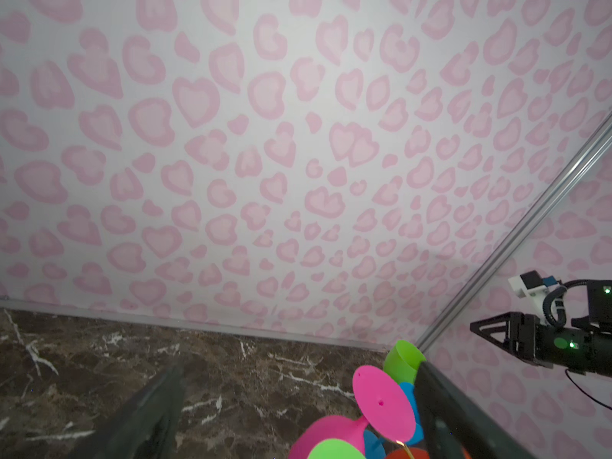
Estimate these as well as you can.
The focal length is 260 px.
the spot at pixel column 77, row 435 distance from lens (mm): 369
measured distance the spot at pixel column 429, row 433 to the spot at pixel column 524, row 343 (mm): 478
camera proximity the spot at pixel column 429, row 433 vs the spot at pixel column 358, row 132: spot at pixel column 429, row 433
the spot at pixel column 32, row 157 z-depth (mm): 390
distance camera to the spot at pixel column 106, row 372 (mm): 449
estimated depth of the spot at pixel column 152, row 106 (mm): 405
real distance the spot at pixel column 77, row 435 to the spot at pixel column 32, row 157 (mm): 407
